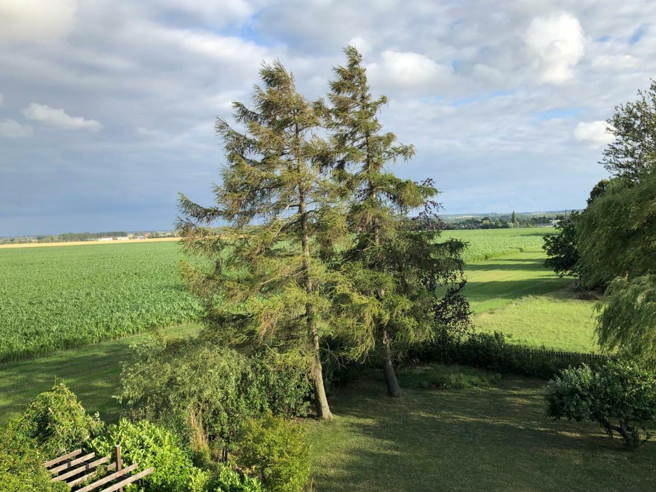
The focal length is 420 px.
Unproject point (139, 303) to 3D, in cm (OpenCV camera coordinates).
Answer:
(-1570, 476, 3528)

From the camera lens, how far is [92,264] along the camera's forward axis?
7888 cm

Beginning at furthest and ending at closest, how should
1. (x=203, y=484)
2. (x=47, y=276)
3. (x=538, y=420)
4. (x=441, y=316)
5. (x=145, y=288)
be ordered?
(x=47, y=276) > (x=145, y=288) > (x=441, y=316) > (x=538, y=420) > (x=203, y=484)

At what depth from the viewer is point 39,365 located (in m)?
22.0

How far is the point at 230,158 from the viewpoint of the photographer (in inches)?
500

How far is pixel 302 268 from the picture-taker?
44.8 feet

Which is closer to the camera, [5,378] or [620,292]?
[620,292]

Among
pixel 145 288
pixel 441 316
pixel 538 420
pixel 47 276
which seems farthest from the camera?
pixel 47 276

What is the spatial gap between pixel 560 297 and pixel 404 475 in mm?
31258

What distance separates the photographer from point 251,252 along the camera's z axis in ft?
41.1

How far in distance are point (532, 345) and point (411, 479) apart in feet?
49.6

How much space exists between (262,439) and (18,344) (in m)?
22.6

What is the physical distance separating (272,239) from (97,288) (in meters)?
41.7

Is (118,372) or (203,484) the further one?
(118,372)

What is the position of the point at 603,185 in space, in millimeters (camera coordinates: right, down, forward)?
(29128, -6450, 44781)

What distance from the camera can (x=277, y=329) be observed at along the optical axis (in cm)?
1327

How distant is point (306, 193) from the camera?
13.4m

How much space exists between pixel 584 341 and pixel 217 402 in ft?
68.1

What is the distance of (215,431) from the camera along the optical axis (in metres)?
12.3

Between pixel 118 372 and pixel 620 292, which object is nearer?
pixel 620 292

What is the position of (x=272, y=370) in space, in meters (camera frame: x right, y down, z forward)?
(-1.70, 3.82, 12.93)

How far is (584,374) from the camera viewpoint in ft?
40.0

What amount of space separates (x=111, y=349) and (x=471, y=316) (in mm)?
23643
